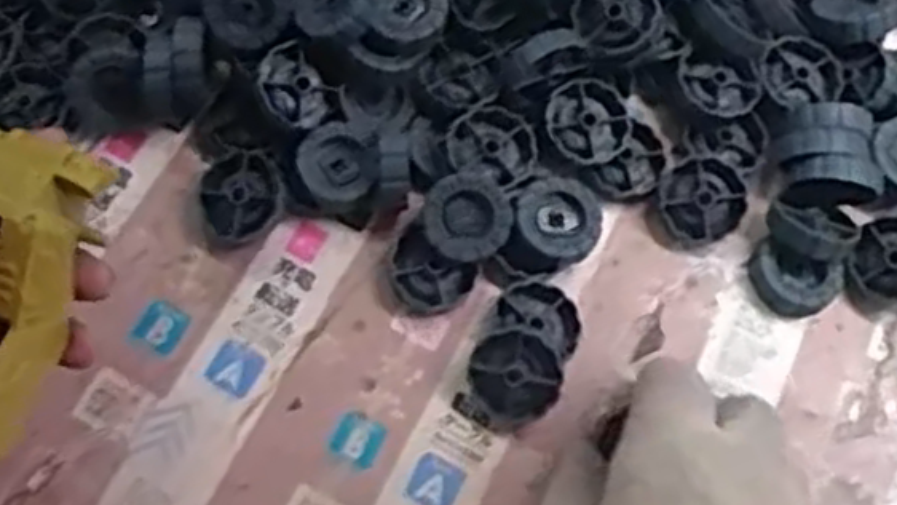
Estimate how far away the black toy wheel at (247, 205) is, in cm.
48.7
